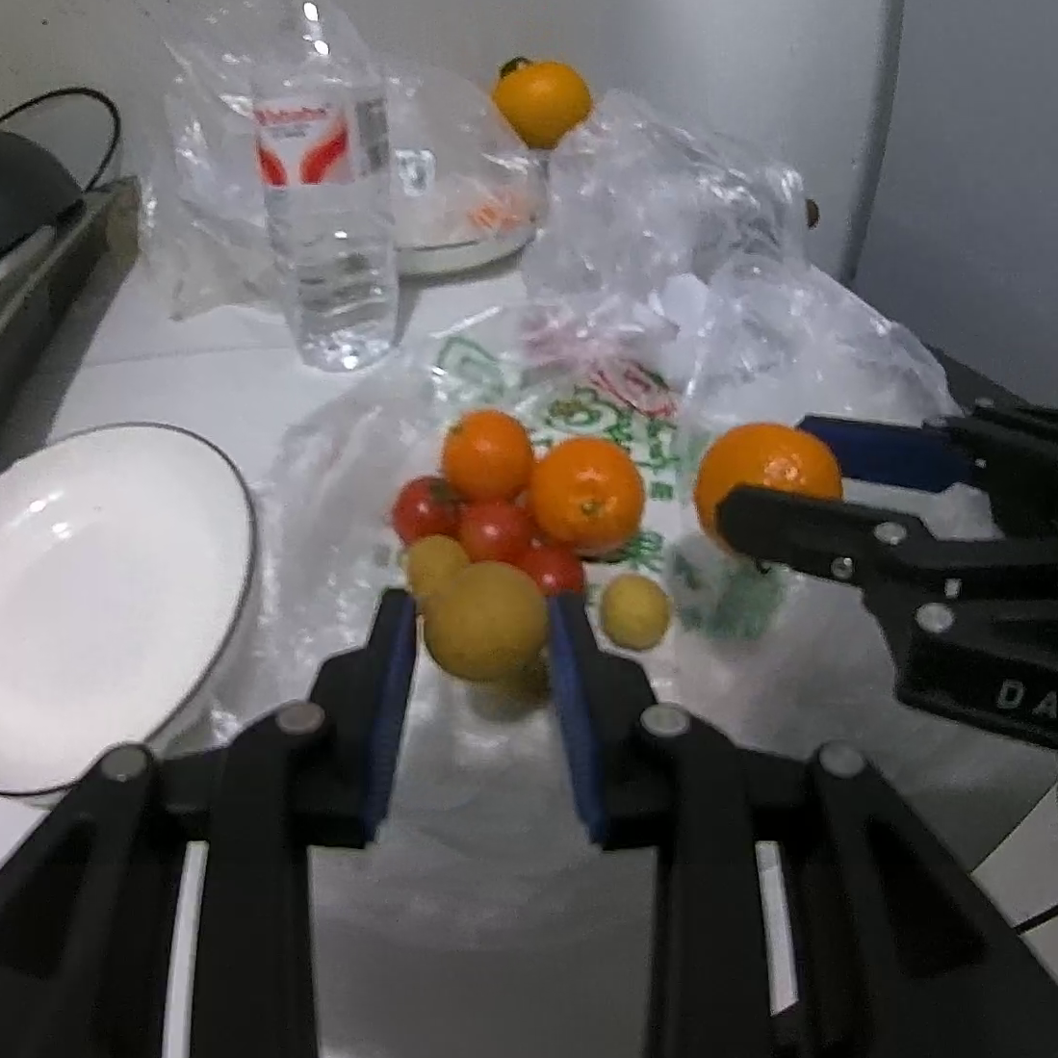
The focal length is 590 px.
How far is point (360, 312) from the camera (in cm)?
31.1
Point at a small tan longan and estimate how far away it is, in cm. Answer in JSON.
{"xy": [484, 621], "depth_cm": 11.0}
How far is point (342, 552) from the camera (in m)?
0.209
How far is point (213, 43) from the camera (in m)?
0.274
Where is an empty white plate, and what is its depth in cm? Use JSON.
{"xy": [73, 602], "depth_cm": 19.9}
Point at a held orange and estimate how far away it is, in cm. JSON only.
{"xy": [768, 472], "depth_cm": 14.1}
